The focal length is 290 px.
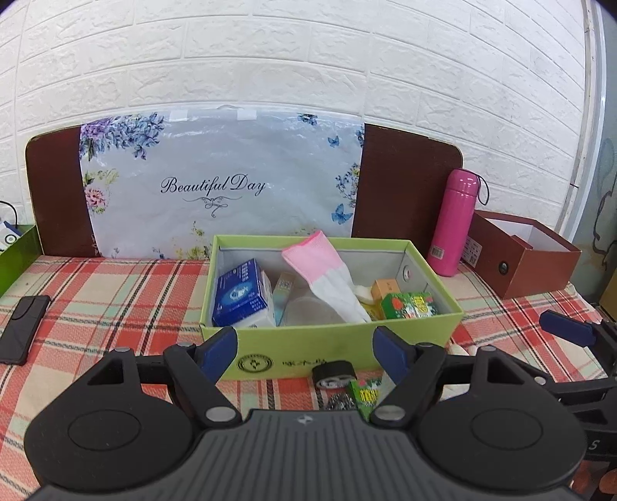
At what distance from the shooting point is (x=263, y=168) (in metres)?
0.43

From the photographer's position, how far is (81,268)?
409 millimetres

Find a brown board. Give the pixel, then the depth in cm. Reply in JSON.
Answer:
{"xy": [405, 181], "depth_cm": 47.6}

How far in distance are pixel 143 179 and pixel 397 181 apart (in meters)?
0.43

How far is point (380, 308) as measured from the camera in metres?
0.34

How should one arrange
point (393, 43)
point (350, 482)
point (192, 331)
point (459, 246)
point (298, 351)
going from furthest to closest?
point (459, 246)
point (393, 43)
point (192, 331)
point (298, 351)
point (350, 482)

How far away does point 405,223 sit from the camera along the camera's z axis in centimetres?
51.8

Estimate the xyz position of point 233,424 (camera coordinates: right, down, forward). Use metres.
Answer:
(-0.017, 0.039, 0.059)

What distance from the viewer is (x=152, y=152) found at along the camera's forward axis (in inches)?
15.17

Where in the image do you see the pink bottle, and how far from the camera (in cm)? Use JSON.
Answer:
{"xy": [453, 224], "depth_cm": 46.1}

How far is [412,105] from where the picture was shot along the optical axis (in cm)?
42.6

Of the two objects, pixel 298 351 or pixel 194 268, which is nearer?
pixel 298 351

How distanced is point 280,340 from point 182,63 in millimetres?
427

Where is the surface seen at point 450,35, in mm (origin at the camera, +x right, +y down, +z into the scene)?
(271, -416, 353)

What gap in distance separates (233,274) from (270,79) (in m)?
0.30

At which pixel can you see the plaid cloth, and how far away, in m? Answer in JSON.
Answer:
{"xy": [116, 293], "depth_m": 0.370}

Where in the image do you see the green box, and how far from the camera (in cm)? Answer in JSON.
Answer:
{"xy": [332, 347], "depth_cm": 27.1}

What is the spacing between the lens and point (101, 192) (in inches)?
15.53

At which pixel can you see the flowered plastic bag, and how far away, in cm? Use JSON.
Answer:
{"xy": [220, 181], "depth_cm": 43.0}

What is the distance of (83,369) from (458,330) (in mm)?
515

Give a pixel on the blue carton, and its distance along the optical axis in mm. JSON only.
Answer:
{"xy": [239, 293], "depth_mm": 306}

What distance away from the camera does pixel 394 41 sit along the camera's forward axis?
14.23 inches

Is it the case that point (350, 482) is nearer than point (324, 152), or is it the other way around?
point (350, 482)
